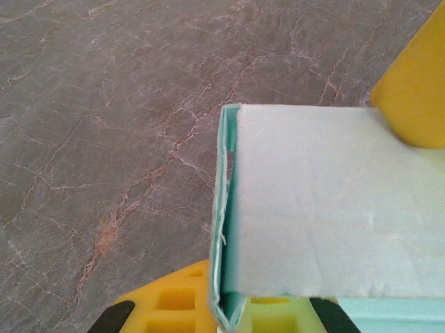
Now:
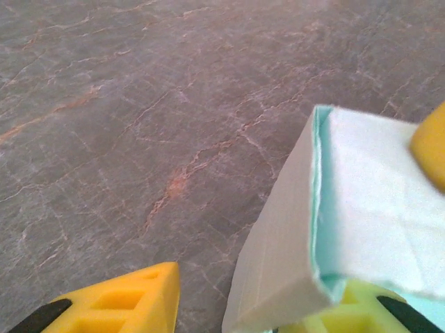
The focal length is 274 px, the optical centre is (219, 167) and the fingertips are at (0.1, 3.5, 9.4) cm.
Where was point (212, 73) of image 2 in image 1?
[131, 84]
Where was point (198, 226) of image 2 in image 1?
[138, 283]
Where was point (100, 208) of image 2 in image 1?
[17, 291]
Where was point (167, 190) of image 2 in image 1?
[97, 246]
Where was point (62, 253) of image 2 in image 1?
out of view
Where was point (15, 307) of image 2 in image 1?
out of view
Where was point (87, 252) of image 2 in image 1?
out of view
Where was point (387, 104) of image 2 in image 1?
[326, 85]
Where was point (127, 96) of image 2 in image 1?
[32, 135]
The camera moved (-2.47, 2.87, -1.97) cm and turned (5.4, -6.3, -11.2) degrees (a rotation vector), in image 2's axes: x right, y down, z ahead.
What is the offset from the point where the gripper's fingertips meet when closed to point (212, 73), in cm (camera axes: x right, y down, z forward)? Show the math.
In image 1: (131, 84)
Lens distortion: small
Without the rotation = (131, 84) rotated by (-5.4, 6.3, 11.2) degrees = (179, 101)
Shift in x = 179 - 212 = -33 px
Pixels from centre = 179 - 219 = -40 px
Depth = (focal length × move right - pixels from centre × move ahead) / shift = (274 × (-2.47) - (-40) × (-1.97)) / (-33) = (-676.78 - 78.8) / (-33) = -755.58 / (-33) = 22.9 cm
Right of the camera = (x - centre x) × depth / focal length = (212 - 219) × 22.9 / 274 = -0.6 cm
Down from the camera = (y - centre y) × depth / focal length = (73 - 167) × 22.9 / 274 = -7.9 cm
Offset = (right, down, depth) - fingertips = (-0.6, -7.9, 22.9) - (0.1, 3.5, 9.4) = (-0.7, -11.4, 13.5) cm
Is that point where the fingertips would close? no
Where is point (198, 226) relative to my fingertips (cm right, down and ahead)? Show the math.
In image 1: (138, 283)
Lens distortion: small
Without the rotation = (138, 283) rotated by (-5.4, 6.3, 11.2) degrees = (144, 295)
Shift in y = 295 - 226 = 69 px
Pixels from centre = 295 - 167 = 128 px
Depth = (focal length × move down - pixels from centre × move ahead) / shift = (274 × 2.87 - 128 × (-1.97)) / 69 = (786.38 - (-252.16)) / 69 = 1038.54 / 69 = 15.1 cm
Right of the camera = (x - centre x) × depth / focal length = (198 - 219) × 15.1 / 274 = -1.2 cm
Down from the camera = (y - centre y) × depth / focal length = (226 - 167) × 15.1 / 274 = 3.3 cm
Offset = (right, down, depth) - fingertips = (-1.2, 3.3, 15.1) - (0.1, 3.5, 9.4) = (-1.3, -0.2, 5.7) cm
Is that point where the fingertips would close? no
